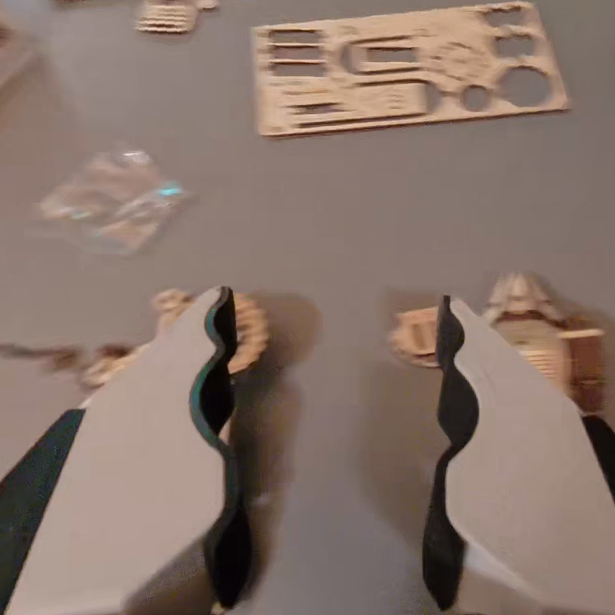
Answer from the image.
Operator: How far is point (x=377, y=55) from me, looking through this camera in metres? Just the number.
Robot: 0.319
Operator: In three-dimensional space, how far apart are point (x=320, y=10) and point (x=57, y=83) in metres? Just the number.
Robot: 0.163
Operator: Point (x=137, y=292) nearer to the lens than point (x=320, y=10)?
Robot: Yes.
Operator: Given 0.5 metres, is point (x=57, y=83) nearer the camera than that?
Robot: Yes.
